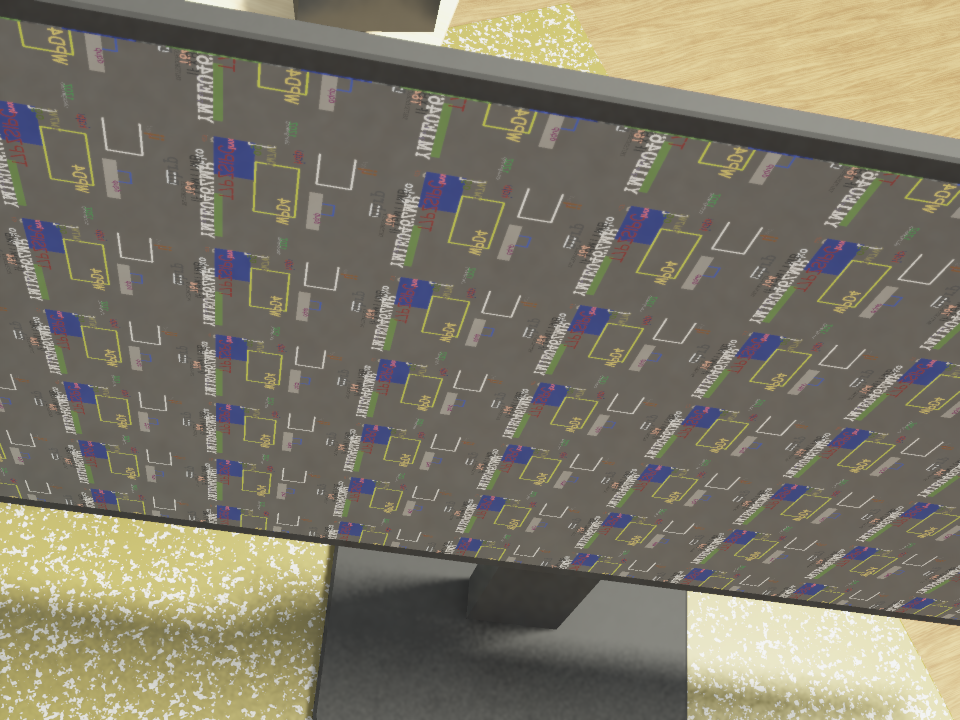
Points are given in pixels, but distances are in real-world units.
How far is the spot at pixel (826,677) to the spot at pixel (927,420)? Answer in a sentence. The distance of the spot at pixel (826,677) from the spot at pixel (927,420) is about 0.385 m.
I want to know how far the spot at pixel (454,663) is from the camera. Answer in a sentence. The camera is separated from the spot at pixel (454,663) by 0.751 m.
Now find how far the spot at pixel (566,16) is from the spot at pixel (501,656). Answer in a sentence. A straight line from the spot at pixel (501,656) to the spot at pixel (566,16) would be 0.508 m long.
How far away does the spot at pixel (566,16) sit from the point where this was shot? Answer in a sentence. The camera is separated from the spot at pixel (566,16) by 1.002 m.
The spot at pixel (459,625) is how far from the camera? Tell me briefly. The spot at pixel (459,625) sits 0.761 m from the camera.
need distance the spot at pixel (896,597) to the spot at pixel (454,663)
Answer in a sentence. The actual distance between the spot at pixel (896,597) and the spot at pixel (454,663) is close to 0.255 m.
